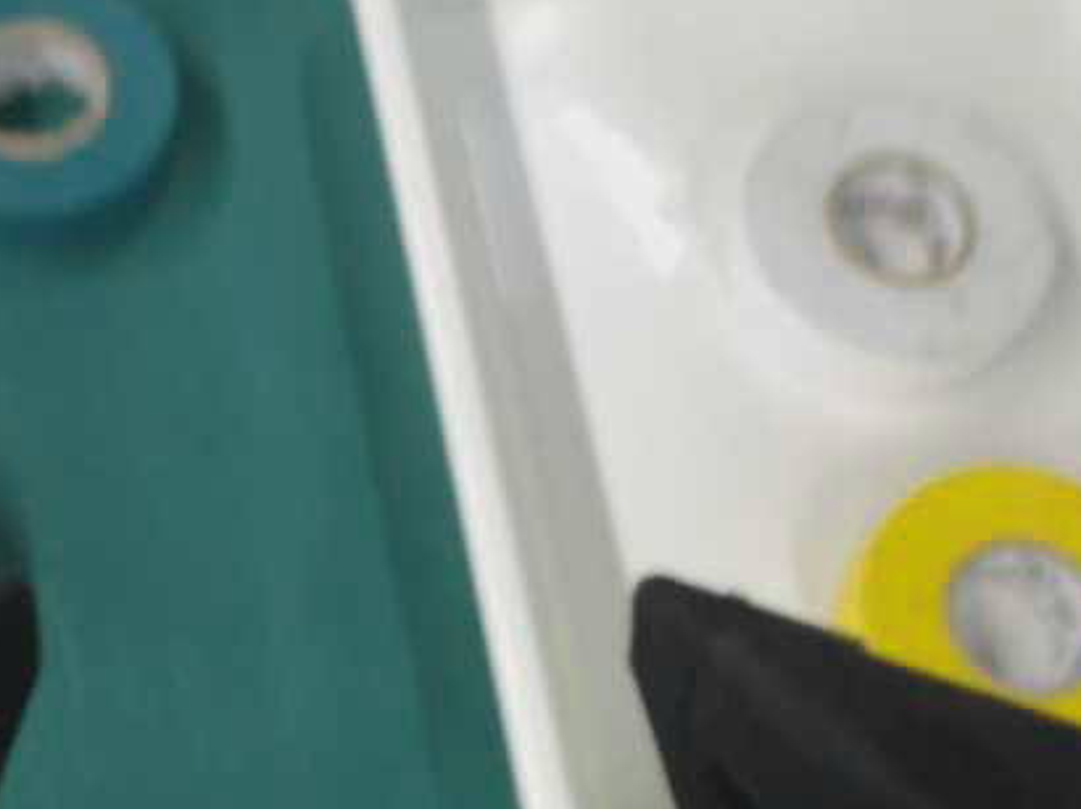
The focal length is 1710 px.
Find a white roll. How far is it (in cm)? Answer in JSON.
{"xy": [900, 238], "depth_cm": 41.1}
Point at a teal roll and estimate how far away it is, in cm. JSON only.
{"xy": [32, 104], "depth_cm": 43.0}
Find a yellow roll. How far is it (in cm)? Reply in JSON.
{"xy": [1005, 581], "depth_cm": 38.1}
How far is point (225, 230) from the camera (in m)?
0.422
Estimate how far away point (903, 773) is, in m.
0.099
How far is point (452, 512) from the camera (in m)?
0.398
